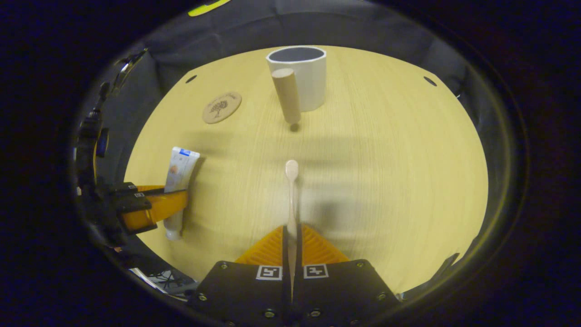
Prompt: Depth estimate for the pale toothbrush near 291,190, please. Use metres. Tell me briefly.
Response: The z-distance from the camera to the pale toothbrush near 291,190 is 0.161 metres.

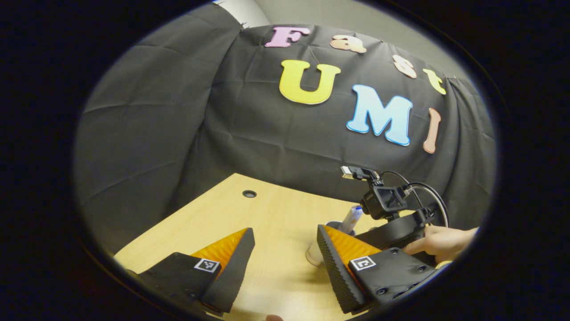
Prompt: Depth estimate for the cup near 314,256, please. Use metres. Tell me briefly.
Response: The z-distance from the camera to the cup near 314,256 is 0.298 metres.

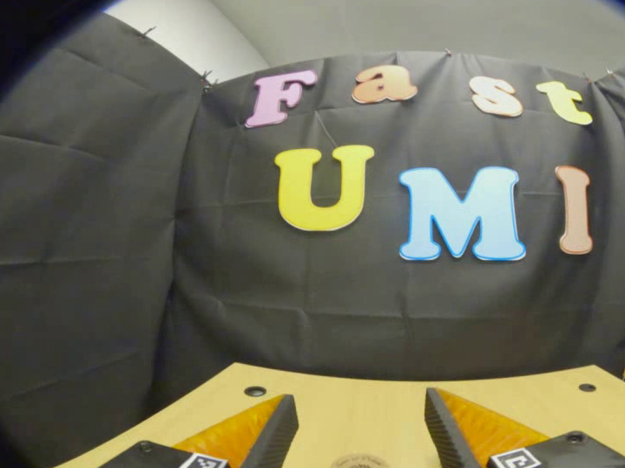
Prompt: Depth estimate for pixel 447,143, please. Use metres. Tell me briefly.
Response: The z-distance from the camera to pixel 447,143 is 0.885 metres.

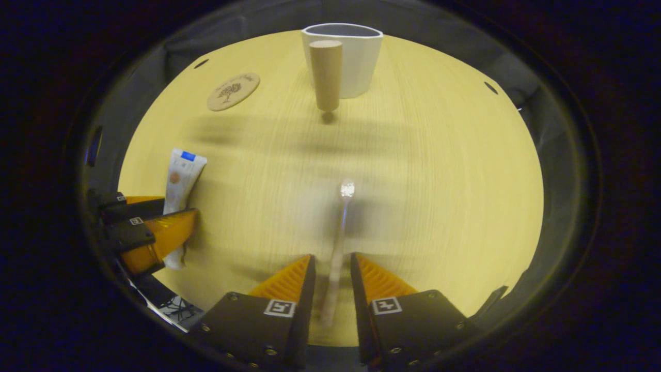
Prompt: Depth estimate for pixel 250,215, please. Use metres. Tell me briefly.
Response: The z-distance from the camera to pixel 250,215 is 0.148 metres.

